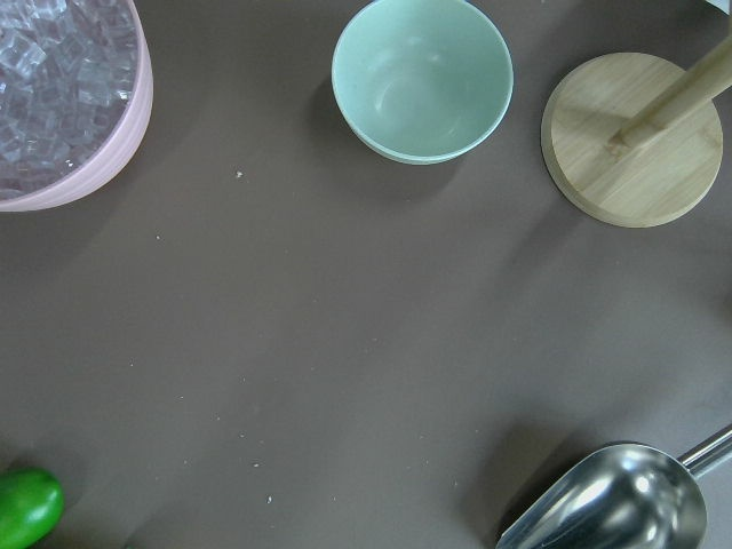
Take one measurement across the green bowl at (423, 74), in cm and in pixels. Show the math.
True span ~ 13.3 cm
Opposite edges: (332, 81), (512, 81)
Apparent span = 512 - 332 = 180 px
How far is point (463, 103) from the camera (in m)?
0.425
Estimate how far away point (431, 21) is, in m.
0.413
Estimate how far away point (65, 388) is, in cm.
40.5
